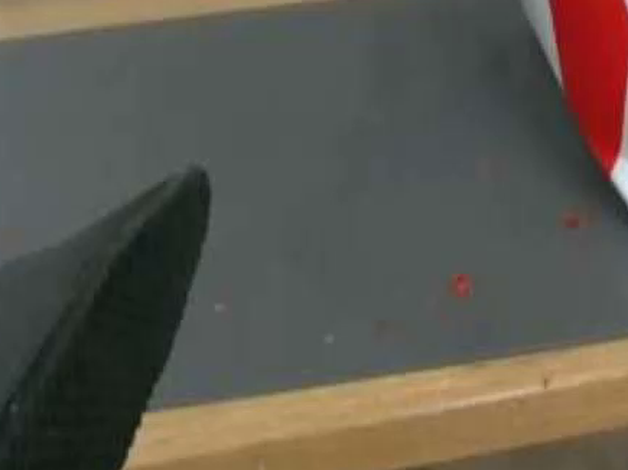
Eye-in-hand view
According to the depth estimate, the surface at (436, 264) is 335mm from the camera.
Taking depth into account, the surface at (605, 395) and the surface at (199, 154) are 273mm apart.
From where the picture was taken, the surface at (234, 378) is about 304mm away.
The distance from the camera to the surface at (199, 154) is 449mm.
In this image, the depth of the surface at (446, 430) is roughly 277mm.
